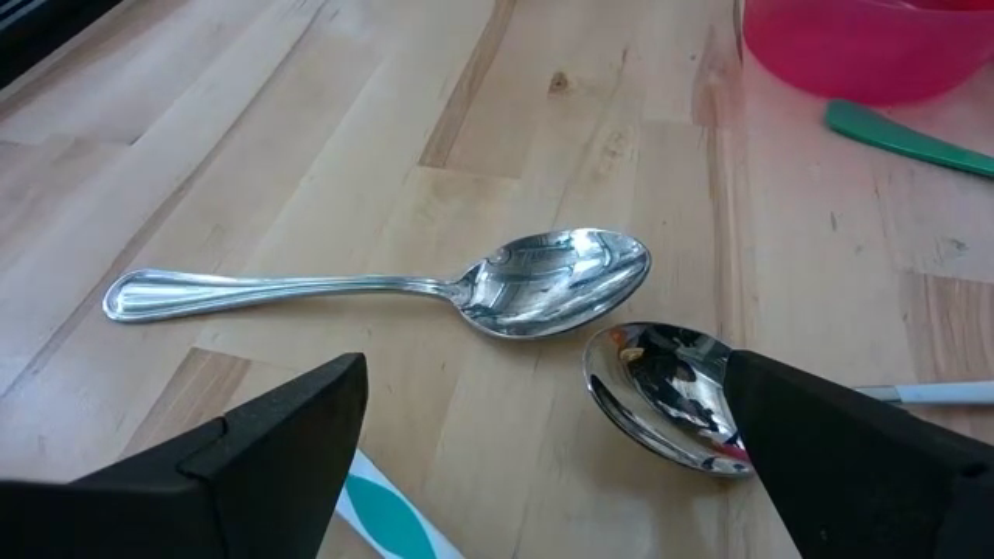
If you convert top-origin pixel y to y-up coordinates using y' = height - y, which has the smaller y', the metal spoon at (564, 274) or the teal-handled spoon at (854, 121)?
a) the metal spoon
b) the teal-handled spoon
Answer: a) the metal spoon
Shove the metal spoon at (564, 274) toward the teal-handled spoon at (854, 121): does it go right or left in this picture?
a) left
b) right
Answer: b) right
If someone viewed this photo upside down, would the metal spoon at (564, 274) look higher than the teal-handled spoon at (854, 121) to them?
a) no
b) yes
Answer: b) yes
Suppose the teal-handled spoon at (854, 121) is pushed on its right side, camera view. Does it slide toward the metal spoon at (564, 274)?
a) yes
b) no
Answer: a) yes
